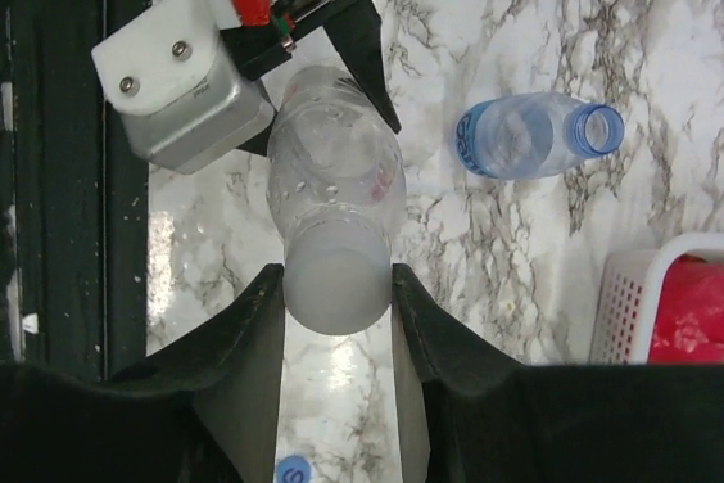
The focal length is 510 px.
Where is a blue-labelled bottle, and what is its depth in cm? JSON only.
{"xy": [541, 134], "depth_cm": 31.5}
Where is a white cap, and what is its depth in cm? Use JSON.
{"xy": [338, 262], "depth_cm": 13.8}
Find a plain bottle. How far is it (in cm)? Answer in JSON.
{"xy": [335, 179], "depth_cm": 17.8}
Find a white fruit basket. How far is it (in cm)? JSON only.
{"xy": [634, 272], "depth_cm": 41.6}
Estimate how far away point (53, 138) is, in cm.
39.0
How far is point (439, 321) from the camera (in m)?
0.10
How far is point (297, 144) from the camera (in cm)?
18.4
